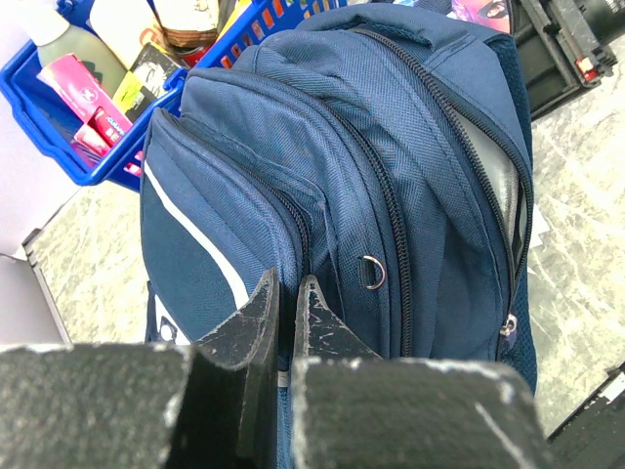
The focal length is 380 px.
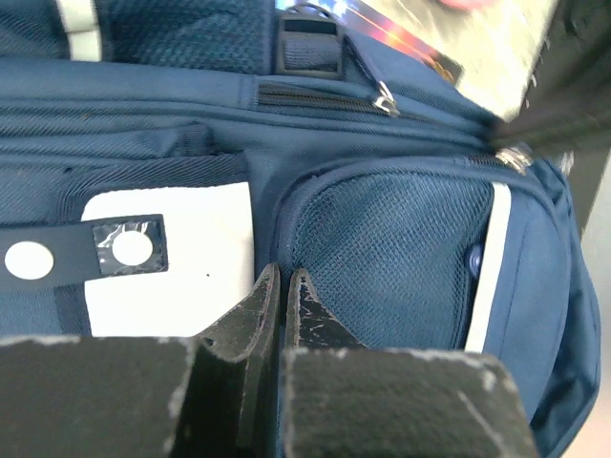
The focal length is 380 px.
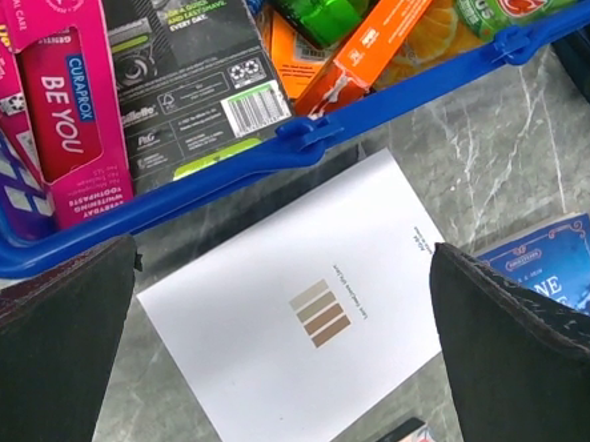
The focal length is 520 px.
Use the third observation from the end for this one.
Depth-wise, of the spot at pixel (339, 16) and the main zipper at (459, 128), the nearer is the main zipper at (459, 128).
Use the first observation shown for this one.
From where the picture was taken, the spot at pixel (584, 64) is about 28.6 cm away.
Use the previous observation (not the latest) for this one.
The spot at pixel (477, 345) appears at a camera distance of 17.9 cm.
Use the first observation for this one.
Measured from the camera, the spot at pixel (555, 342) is 36.5 cm away.
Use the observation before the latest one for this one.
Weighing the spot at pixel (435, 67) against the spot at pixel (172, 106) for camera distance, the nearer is the spot at pixel (172, 106).
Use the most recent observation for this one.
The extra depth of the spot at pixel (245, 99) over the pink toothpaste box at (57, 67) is 6.1 cm.
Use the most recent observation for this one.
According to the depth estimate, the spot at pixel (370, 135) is 46.2 cm from the camera.
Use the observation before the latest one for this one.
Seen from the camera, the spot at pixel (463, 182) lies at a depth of 16.1 cm.
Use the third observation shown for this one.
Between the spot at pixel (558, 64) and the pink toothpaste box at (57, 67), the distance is 50.9 cm.
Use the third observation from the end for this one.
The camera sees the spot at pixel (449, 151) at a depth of 14.9 cm.
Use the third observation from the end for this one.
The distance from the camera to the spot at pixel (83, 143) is 43.0 cm.
